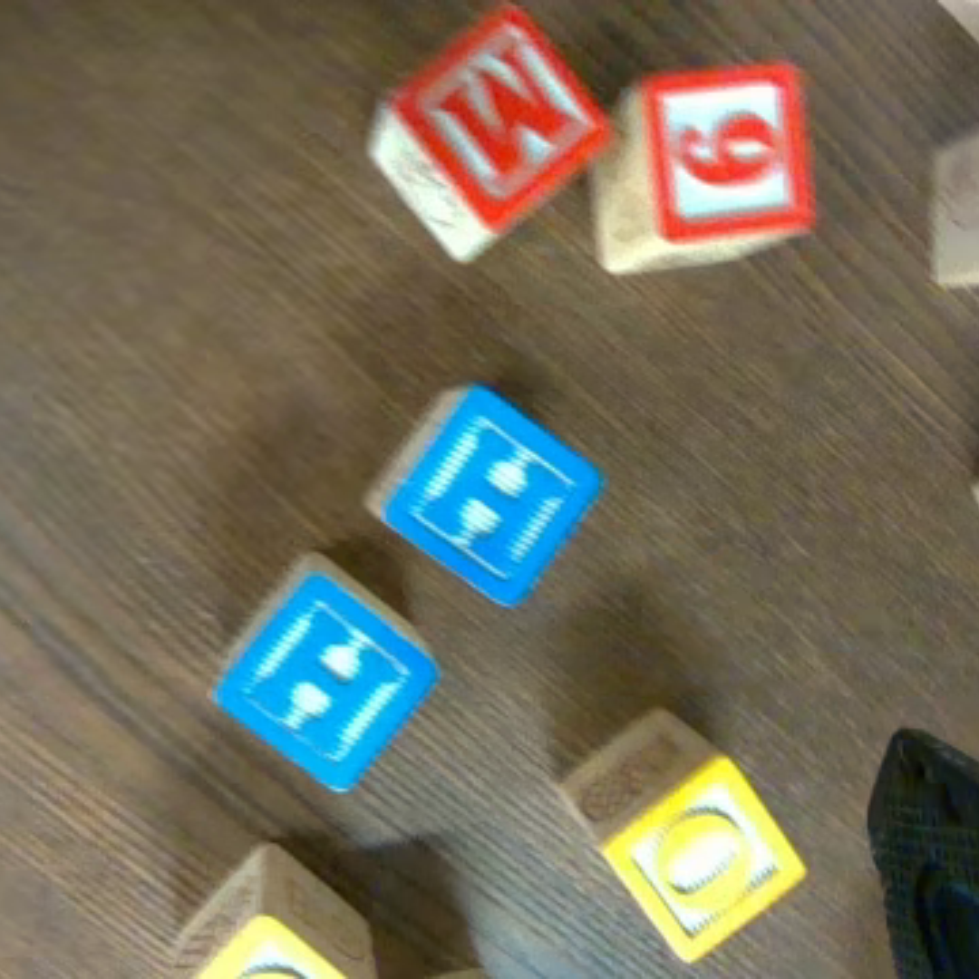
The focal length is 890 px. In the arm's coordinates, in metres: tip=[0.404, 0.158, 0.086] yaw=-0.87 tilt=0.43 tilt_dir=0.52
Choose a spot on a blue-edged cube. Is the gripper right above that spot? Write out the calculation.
Blue-edged cube: at (330, 678)
Where the gripper would land: (345, 666)
Offset right in the picture ≈ -0.003 m
Offset up in the picture ≈ -0.002 m
Picture right, in the arm's axes = (cos(yaw), sin(yaw)) = (cos(-0.87), sin(-0.87)) = (0.645, -0.764)
Picture up, in the arm's axes = (-sin(yaw), cos(yaw)) = (0.764, 0.645)
Move = offset right × picture right + offset up × picture up = -0.003 × (0.645, -0.764) + (-0.002) × (0.764, 0.645) = (-0.003, 0.001) m
Target = tip + move = (0.404, 0.158) + (-0.003, 0.001) = (0.401, 0.159) m
Length of the move = √((-0.003)² + 0.001²) = 0.003 m
Lined up (within 0.02 m)? 0.003 < 0.02, so yes
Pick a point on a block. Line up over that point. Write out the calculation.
Block: at (485, 490)
Where the gripper would land: (345, 666)
Offset right in the picture ≈ 0.024 m
Offset up in the picture ≈ 0.032 m
Picture right, in the arm's axes = (cos(yaw), sin(yaw)) = (cos(-0.87), sin(-0.87)) = (0.645, -0.764)
Picture up, in the arm's axes = (-sin(yaw), cos(yaw)) = (0.764, 0.645)
Move = offset right × picture right + offset up × picture up = 0.024 × (0.645, -0.764) + 0.032 × (0.764, 0.645) = (0.040, 0.002) m
Target = tip + move = (0.404, 0.158) + (0.040, 0.002) = (0.444, 0.160) m
Length of the move = √(0.040² + 0.002²) = 0.040 m
Lined up already (within 0.02 m)? 0.040 ≥ 0.02, so no
